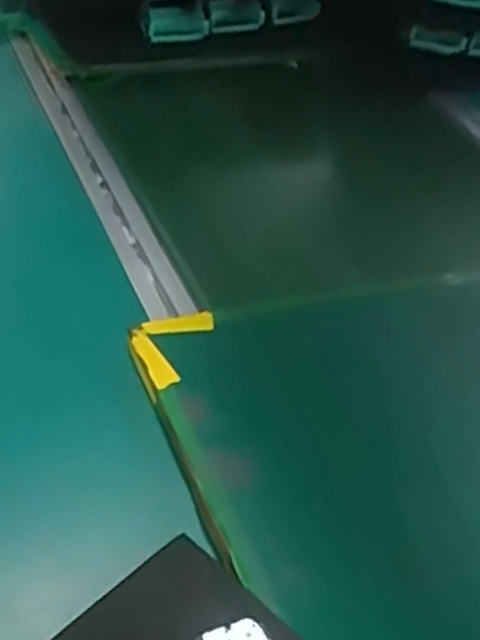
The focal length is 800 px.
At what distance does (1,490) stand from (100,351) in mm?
327

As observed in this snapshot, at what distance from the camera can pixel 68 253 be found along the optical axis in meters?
1.304

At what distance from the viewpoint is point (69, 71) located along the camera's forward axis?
3.105 ft

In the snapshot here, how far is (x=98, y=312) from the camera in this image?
1.390 meters

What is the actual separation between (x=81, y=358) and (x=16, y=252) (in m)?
0.250

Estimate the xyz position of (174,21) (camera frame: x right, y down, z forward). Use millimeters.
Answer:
(-79, -350, 984)

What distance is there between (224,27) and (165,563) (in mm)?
758

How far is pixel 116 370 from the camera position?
4.827 feet

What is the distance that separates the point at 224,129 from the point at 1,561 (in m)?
0.913

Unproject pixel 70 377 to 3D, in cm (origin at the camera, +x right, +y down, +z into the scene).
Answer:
(-31.2, 10.8, 144.4)

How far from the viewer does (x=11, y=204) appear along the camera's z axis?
1225 mm

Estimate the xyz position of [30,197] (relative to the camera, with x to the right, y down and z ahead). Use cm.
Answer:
(-32.3, -18.6, 122.7)

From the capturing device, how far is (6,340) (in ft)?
4.426

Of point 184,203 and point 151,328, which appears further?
point 184,203

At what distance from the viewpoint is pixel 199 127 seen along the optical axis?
111.6 centimetres

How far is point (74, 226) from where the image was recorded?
1.277 meters

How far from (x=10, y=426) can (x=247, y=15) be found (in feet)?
2.676

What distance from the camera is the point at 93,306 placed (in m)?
1.377

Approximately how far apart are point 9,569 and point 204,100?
955 mm
